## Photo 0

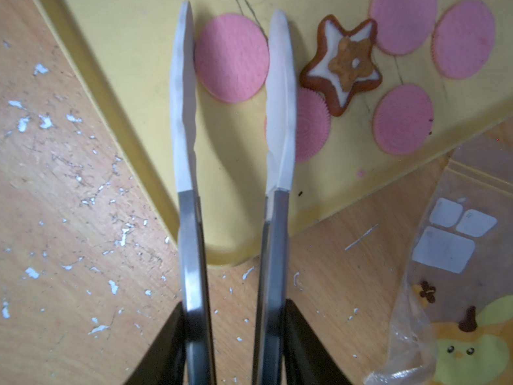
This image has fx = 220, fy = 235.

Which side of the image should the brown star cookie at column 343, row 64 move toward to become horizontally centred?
left

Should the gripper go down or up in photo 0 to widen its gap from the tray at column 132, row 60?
down

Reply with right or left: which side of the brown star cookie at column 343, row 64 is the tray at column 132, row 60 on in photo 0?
left

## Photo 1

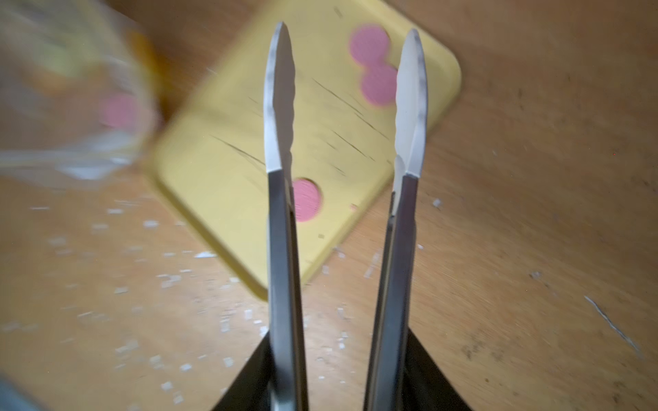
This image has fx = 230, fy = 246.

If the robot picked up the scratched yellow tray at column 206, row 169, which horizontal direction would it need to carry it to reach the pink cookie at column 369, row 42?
right

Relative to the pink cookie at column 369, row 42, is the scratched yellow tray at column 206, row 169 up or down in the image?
down

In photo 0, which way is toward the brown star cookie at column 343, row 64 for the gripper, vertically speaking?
up

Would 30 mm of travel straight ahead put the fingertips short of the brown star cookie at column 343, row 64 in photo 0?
yep

